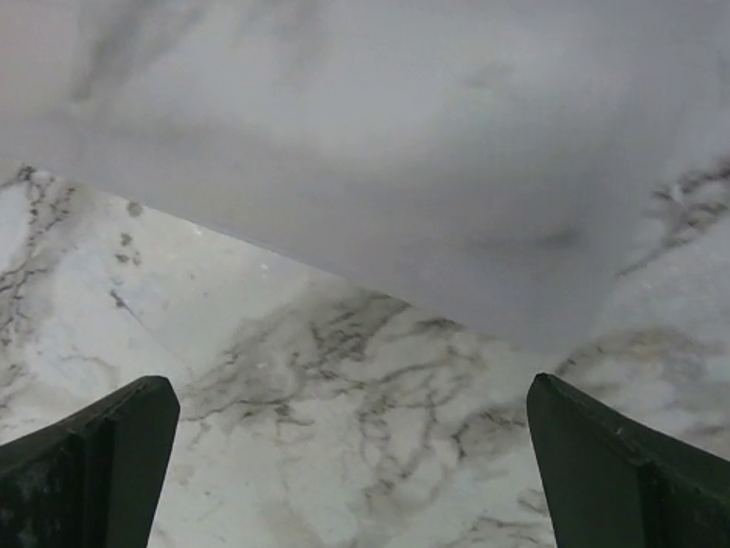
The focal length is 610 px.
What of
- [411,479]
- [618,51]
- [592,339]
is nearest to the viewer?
[618,51]

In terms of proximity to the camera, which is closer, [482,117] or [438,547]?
[482,117]

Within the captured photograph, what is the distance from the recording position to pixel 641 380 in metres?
0.18

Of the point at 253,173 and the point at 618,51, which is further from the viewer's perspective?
the point at 253,173

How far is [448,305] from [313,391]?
5.8 centimetres

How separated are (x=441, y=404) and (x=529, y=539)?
59 millimetres

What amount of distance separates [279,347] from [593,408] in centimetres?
12.1

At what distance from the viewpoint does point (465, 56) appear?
0.556 feet

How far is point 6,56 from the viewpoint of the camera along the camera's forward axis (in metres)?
0.21

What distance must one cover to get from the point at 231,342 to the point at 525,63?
0.429ft

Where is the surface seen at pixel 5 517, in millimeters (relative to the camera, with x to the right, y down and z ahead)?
(-49, 33, 80)

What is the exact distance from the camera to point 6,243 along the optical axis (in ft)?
0.75

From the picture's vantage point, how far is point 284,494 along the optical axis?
226 mm

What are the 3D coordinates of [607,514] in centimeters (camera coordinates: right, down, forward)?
(4.0, 3.9, 9.6)

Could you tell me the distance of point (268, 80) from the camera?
185mm

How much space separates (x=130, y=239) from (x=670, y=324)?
17.8 centimetres

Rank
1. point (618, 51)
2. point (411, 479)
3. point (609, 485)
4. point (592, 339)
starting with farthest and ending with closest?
point (411, 479)
point (592, 339)
point (618, 51)
point (609, 485)

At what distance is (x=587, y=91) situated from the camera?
164mm

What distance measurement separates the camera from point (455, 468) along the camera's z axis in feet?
0.67

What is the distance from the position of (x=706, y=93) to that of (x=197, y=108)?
5.74 inches

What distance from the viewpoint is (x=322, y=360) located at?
206 millimetres

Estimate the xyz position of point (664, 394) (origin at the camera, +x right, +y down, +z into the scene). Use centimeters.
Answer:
(9.1, 3.7, 17.9)
